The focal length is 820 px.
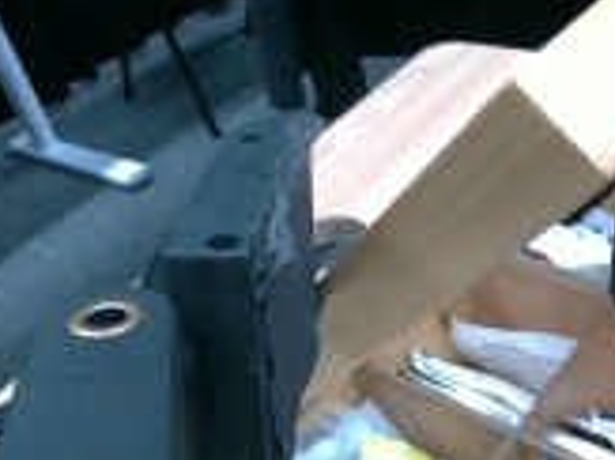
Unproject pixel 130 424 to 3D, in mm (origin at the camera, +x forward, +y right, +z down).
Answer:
(64, -13, 14)

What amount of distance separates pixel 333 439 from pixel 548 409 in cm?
7.1

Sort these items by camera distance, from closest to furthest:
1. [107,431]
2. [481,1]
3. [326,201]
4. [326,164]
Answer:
[107,431] < [326,201] < [326,164] < [481,1]

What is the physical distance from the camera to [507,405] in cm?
29.1

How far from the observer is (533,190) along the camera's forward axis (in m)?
0.082

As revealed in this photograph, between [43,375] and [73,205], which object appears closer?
[43,375]

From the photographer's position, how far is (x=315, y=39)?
5.051 feet

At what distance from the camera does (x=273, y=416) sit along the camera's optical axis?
8.8 centimetres

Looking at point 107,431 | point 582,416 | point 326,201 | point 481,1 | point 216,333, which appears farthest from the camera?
point 481,1

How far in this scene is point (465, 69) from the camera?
60.6 cm

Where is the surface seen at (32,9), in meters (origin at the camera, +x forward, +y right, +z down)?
(2.315, -0.739, -0.602)

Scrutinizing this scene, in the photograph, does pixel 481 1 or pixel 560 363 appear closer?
pixel 560 363

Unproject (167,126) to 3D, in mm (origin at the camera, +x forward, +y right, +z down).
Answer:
(2143, -348, -266)

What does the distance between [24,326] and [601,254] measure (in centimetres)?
143.5

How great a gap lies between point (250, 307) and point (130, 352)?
0.014 meters

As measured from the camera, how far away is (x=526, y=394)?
0.296m

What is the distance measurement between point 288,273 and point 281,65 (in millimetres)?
1489

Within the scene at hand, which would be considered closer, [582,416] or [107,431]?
[107,431]

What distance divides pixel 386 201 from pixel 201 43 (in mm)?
2121

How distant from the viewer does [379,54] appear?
5.207 feet

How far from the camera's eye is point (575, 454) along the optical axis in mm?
237

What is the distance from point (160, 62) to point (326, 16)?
3.595 ft

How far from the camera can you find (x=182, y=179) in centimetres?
190.0
